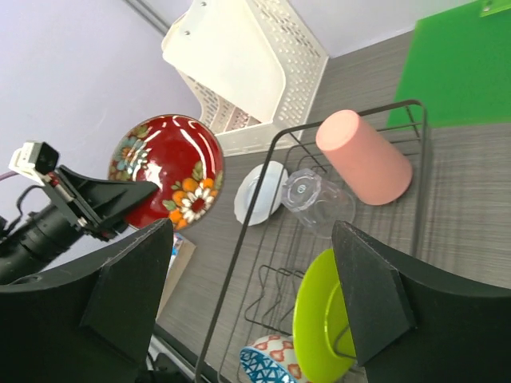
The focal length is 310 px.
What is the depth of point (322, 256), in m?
0.336
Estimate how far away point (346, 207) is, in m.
0.464
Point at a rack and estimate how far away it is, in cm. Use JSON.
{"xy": [277, 261], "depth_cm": 55.5}
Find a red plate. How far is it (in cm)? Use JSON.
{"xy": [169, 151], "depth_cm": 40.8}
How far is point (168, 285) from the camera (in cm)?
72.7
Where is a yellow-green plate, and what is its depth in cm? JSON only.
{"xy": [320, 318], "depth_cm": 31.6}
